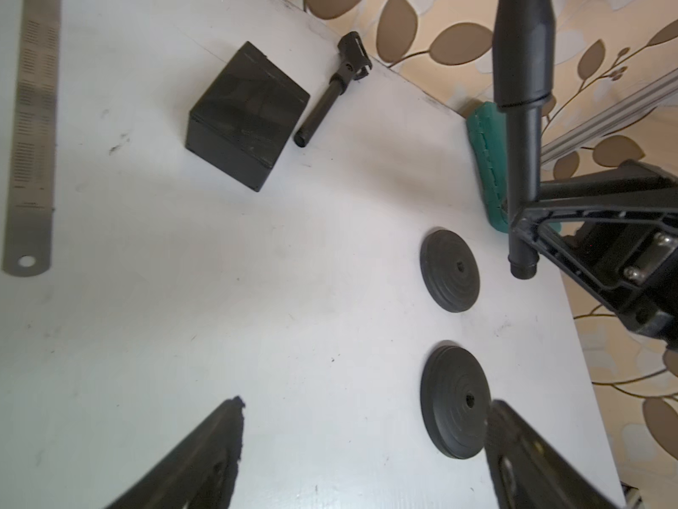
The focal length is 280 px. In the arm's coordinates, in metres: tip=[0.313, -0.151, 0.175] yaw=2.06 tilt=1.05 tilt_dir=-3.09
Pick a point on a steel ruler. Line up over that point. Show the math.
Steel ruler: pixel (32, 132)
Where the gripper would land: (238, 405)
Offset right in the image ≈ -0.162 m
Offset up in the image ≈ 0.156 m
Image right, in the arm's axes = (cos(yaw), sin(yaw)) = (cos(2.06), sin(2.06)) = (-0.470, 0.883)
Image up, in the arm's axes = (-sin(yaw), cos(yaw)) = (-0.883, -0.470)
Move = offset right × image right + offset up × image up = -0.162 × (-0.470, 0.883) + 0.156 × (-0.883, -0.470) = (-0.062, -0.216) m
New position = tip + move = (0.313, -0.151) + (-0.062, -0.216) = (0.251, -0.367) m
Distance to move = √((-0.062)² + (-0.216)²) = 0.225 m
Lined up already (within 0.02 m)? 0.225 ≥ 0.02, so no
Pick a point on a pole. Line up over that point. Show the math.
Pole: pixel (521, 145)
Where the gripper would land: (238, 405)
Offset right in the image ≈ 0.082 m
Offset up in the image ≈ 0.127 m
Image right, in the arm's axes = (cos(yaw), sin(yaw)) = (cos(2.06), sin(2.06)) = (-0.470, 0.883)
Image up, in the arm's axes = (-sin(yaw), cos(yaw)) = (-0.883, -0.470)
Move = offset right × image right + offset up × image up = 0.082 × (-0.470, 0.883) + 0.127 × (-0.883, -0.470) = (-0.151, 0.013) m
New position = tip + move = (0.313, -0.151) + (-0.151, 0.013) = (0.162, -0.138) m
Distance to move = √((-0.151)² + 0.013²) = 0.152 m
Lined up already (within 0.02 m)? 0.152 ≥ 0.02, so no
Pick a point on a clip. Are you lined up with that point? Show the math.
Clip: pixel (329, 102)
Where the gripper would land: (238, 405)
Offset right in the image ≈ 0.041 m
Offset up in the image ≈ 0.305 m
Image right, in the arm's axes = (cos(yaw), sin(yaw)) = (cos(2.06), sin(2.06)) = (-0.470, 0.883)
Image up, in the arm's axes = (-sin(yaw), cos(yaw)) = (-0.883, -0.470)
Move = offset right × image right + offset up × image up = 0.041 × (-0.470, 0.883) + 0.305 × (-0.883, -0.470) = (-0.289, -0.107) m
New position = tip + move = (0.313, -0.151) + (-0.289, -0.107) = (0.024, -0.258) m
Distance to move = √((-0.289)² + (-0.107)²) = 0.308 m
Lined up (within 0.02 m)? 0.308 ≥ 0.02, so no
